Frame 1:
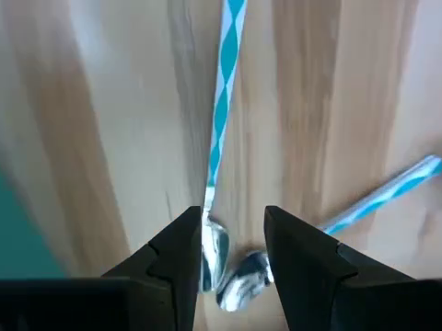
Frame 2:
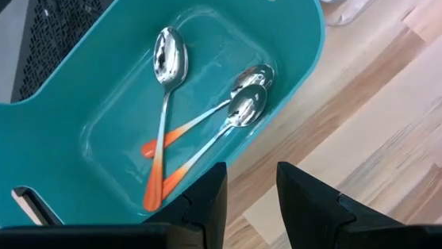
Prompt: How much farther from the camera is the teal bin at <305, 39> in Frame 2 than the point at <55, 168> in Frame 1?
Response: 1.3 inches.

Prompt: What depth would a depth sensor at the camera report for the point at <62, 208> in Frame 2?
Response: About 9.6 inches.

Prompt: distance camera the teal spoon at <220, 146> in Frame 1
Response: About 6.6 inches.

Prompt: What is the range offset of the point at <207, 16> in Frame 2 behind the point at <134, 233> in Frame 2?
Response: About 10.5 inches.

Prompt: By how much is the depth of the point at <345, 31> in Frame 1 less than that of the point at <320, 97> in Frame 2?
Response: 4.5 inches.

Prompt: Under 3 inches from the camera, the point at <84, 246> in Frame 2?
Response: Yes.

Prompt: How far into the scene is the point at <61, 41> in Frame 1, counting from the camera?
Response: About 5.4 inches.

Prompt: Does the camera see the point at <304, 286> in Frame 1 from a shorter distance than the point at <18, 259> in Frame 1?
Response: Yes.

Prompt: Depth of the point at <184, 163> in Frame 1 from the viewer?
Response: About 6.9 inches.

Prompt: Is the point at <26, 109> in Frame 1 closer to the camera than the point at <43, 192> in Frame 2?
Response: Yes.

